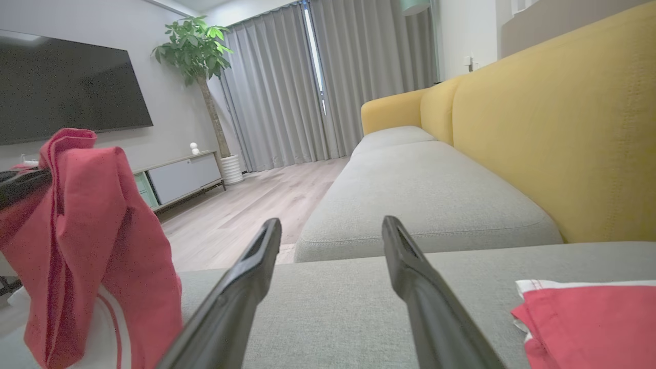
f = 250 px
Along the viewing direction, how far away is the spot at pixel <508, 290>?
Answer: The camera is 0.27 m from the spot at pixel <508, 290>.
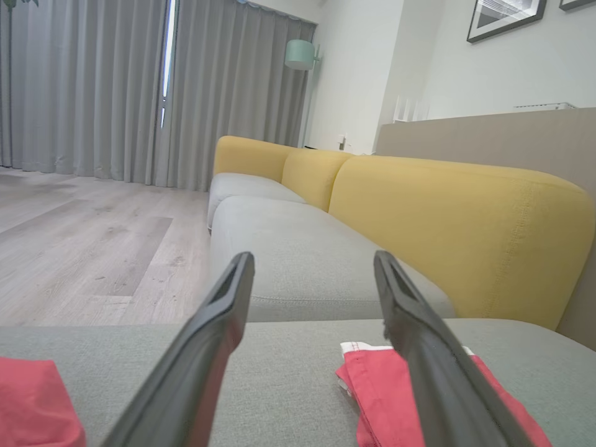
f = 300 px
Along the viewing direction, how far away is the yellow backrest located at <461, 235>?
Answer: The camera is 0.79 m from the yellow backrest located at <461, 235>.
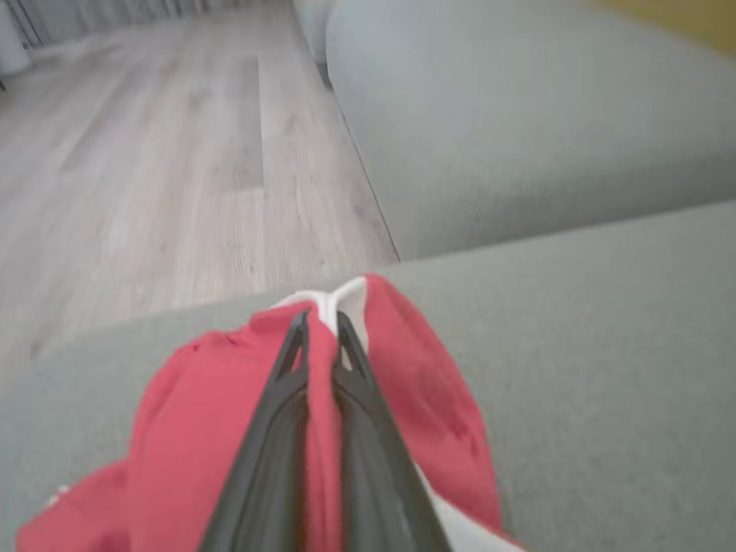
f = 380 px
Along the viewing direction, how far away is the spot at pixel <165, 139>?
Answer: The camera is 1.27 m from the spot at pixel <165, 139>.
